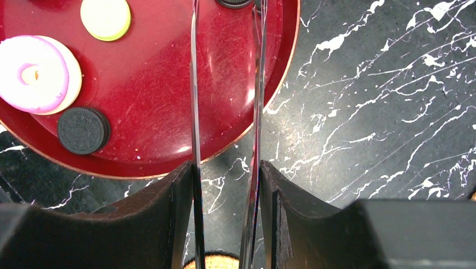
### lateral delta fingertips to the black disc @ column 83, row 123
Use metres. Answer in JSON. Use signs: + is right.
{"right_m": -0.135}

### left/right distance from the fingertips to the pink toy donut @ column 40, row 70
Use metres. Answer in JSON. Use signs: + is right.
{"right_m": -0.156}

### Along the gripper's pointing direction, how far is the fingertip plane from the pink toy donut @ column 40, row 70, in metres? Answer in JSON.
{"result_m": 0.091}

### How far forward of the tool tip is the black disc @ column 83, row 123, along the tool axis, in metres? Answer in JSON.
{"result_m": 0.073}

